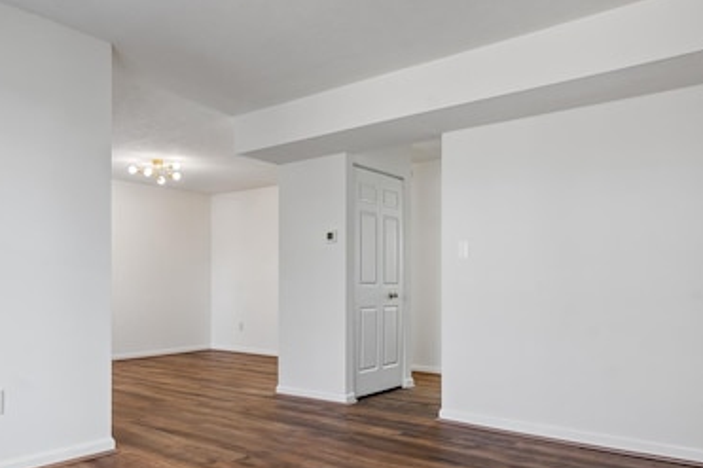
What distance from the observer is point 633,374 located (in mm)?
3619

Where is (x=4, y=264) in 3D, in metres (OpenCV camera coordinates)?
(-1.92, 0.16, 2.70)

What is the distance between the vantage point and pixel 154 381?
549cm

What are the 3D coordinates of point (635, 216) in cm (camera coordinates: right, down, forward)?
(177, -8, 373)

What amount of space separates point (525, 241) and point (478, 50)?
1.36 m

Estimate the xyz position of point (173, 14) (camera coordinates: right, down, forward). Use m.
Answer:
(-1.02, -1.23, 3.05)

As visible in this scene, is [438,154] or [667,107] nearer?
[667,107]

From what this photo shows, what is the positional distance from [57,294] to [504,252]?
10.2ft

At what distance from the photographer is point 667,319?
3.57 metres

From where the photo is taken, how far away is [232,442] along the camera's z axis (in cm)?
337

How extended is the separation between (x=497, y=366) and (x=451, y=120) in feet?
6.06

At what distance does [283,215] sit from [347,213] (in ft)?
2.49

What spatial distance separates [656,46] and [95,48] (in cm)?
318

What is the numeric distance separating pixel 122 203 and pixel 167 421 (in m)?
4.41

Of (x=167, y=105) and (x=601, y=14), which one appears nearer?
(x=601, y=14)

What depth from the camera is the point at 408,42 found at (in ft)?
11.7

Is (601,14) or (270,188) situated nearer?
(601,14)

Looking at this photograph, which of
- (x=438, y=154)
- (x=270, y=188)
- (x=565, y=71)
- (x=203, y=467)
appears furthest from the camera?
(x=270, y=188)

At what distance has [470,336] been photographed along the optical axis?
4220 millimetres

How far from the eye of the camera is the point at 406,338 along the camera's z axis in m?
5.71

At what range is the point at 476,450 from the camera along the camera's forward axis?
3.46 meters

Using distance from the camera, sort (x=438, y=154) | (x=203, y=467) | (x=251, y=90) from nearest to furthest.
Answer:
1. (x=203, y=467)
2. (x=251, y=90)
3. (x=438, y=154)

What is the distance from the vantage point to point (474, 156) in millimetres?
4348
